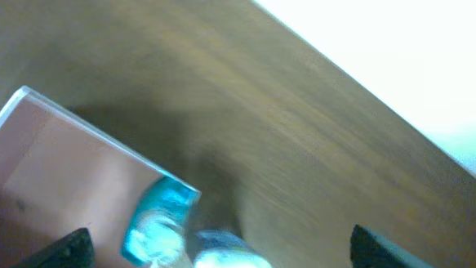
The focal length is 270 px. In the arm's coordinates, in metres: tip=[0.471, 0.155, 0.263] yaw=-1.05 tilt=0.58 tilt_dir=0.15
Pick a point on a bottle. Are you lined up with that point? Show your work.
Bottle: pixel (153, 239)
Going straight down, the gripper lands at: (172, 199)
Gap right in the picture ≈ -0.017 m
Gap up in the picture ≈ -0.029 m
Picture right, in the arm's axes = (cos(yaw), sin(yaw)) = (cos(-1.05), sin(-1.05)) = (0.498, -0.867)
Picture up, in the arm's axes = (-sin(yaw), cos(yaw)) = (0.867, 0.498)
Move = gap right · picture right + gap up · picture up = -0.017 · (0.498, -0.867) + (-0.029) · (0.867, 0.498) = (-0.034, 0.000) m
New position = tip + move = (0.471, 0.155) + (-0.034, 0.000) = (0.437, 0.155) m
Length of the move = √((-0.034)² + 0.000²) = 0.034 m
Lined up (within 0.02 m)? 0.034 ≥ 0.02, so no
